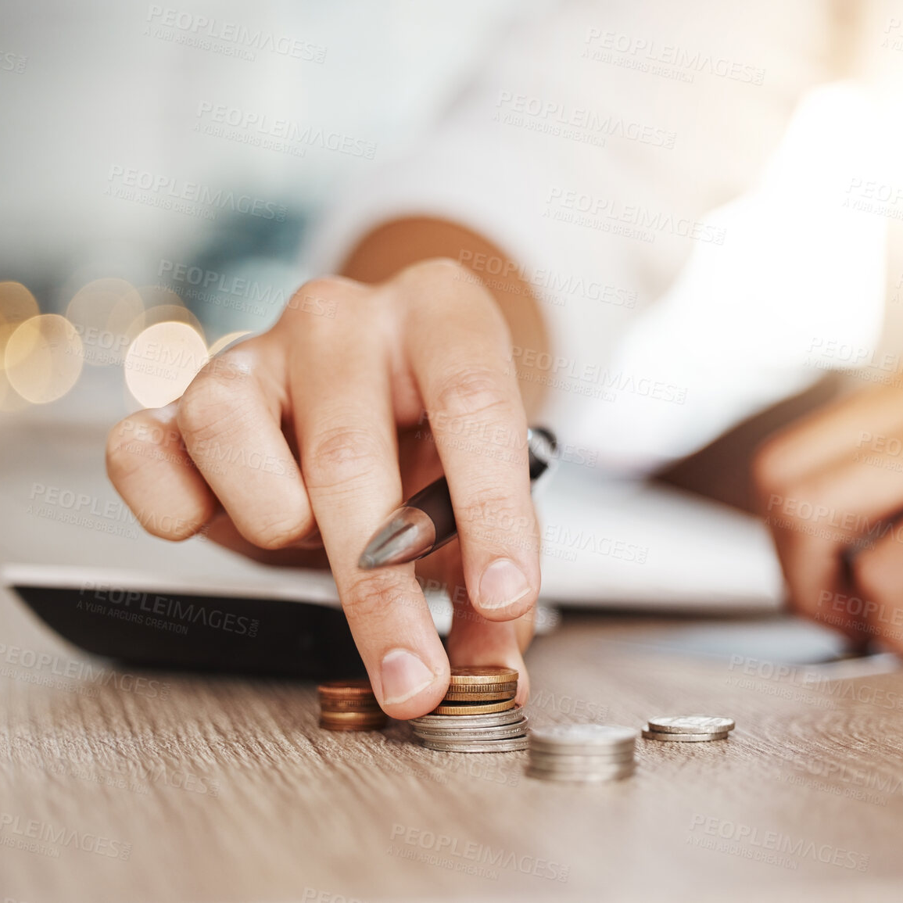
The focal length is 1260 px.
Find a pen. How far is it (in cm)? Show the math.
Position in the image: (438, 514)
Endpoints: (360, 564), (556, 438)
Apparent size = √((556 − 360)² + (564 − 438)²) = 233 px
True size ≈ 5.2 cm
Distance = focal length × true size ÷ apparent size = 1260 × 5.2 ÷ 233 = 28.1 cm
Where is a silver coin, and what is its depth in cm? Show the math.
Position in the image: (471, 719)
Endpoints: (411, 723), (523, 716)
Apparent size = √((523 − 411)² + (723 − 716)²) = 112 px
True size ≈ 2.4 cm
Distance = focal length × true size ÷ apparent size = 1260 × 2.4 ÷ 112 = 27.0 cm
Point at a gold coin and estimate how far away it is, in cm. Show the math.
Position in the image: (473, 708)
Endpoints: (432, 712), (512, 706)
Apparent size = √((512 − 432)² + (712 − 706)²) = 80 px
True size ≈ 1.7 cm
Distance = focal length × true size ÷ apparent size = 1260 × 1.7 ÷ 80 = 26.8 cm
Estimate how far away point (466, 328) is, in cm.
33.8
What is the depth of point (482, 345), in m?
0.332
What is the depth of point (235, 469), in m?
0.313
